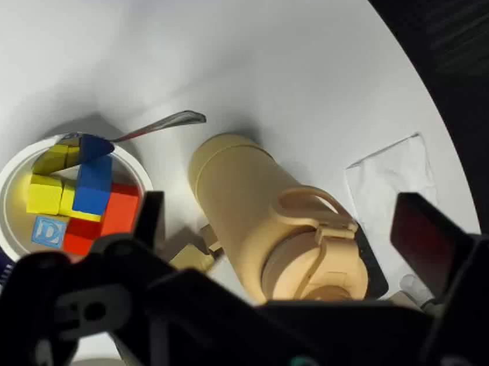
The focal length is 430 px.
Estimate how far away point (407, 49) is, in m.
1.296
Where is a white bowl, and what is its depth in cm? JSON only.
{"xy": [11, 221], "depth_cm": 41.8}
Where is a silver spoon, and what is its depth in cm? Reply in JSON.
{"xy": [96, 146], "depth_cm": 38.5}
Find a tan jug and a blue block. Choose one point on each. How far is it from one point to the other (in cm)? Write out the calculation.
Tan jug: pixel (282, 225), depth ≈ 29.5 cm
Blue block: pixel (93, 176), depth ≈ 41.1 cm
Offset in the image plane ≈ 16.1 cm
Depth offset = 41.1 - 29.5 = 11.6 cm
Straight-line distance = √(offset in the image plane² + depth offset²) = √(16.1² + 11.6²) = 19.8 cm
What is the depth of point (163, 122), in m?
0.319
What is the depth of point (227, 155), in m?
0.423
